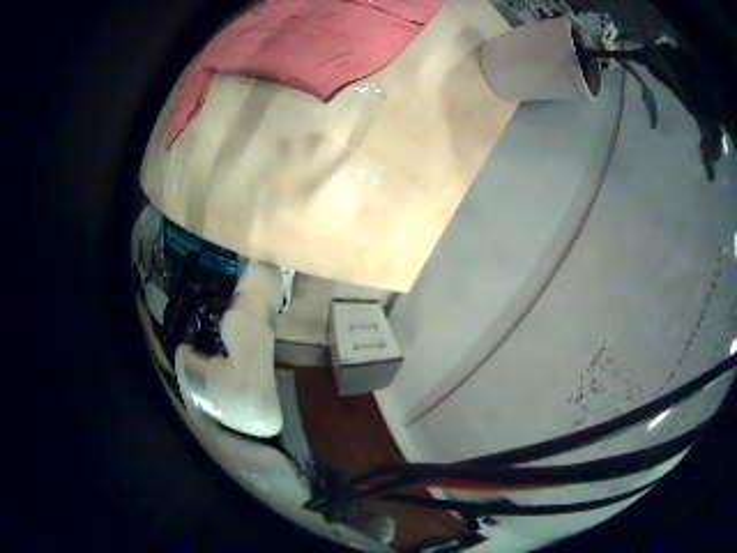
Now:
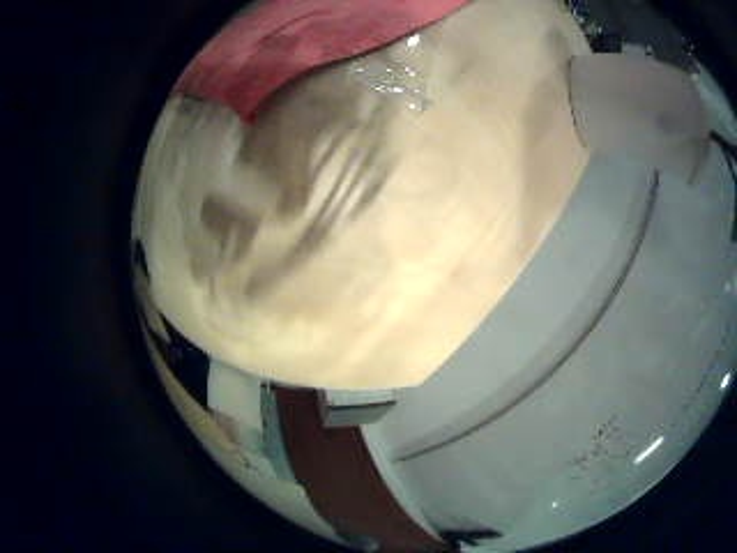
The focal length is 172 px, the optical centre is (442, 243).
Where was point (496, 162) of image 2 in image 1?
[427, 115]
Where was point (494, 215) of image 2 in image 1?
[432, 143]
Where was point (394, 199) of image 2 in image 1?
[377, 134]
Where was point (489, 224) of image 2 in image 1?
[430, 148]
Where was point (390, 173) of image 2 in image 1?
[374, 124]
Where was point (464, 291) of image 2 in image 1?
[424, 192]
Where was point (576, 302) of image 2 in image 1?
[548, 239]
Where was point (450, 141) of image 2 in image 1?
[400, 108]
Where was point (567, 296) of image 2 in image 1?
[539, 234]
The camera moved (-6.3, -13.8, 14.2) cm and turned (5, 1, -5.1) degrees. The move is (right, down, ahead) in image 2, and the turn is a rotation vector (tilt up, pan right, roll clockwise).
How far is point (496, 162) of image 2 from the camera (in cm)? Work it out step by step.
Match in image 1: (427, 115)
Lens distortion: too large to triangulate
Estimated depth ≈ 14.9 cm
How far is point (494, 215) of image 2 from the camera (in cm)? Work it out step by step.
Match in image 1: (432, 143)
Lens distortion: too large to triangulate
Estimated depth ≈ 17.8 cm
